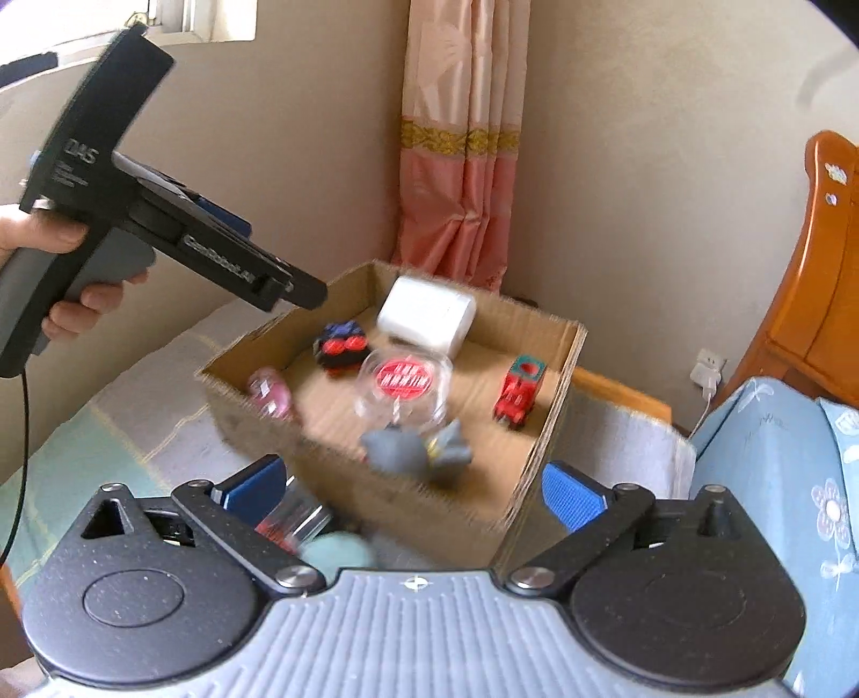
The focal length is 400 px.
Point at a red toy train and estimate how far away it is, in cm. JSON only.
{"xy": [523, 381], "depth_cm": 31.7}
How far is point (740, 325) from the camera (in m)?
0.794
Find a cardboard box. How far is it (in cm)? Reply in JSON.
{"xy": [460, 526], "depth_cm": 21.5}
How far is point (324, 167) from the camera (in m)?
0.624
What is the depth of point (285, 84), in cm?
46.5
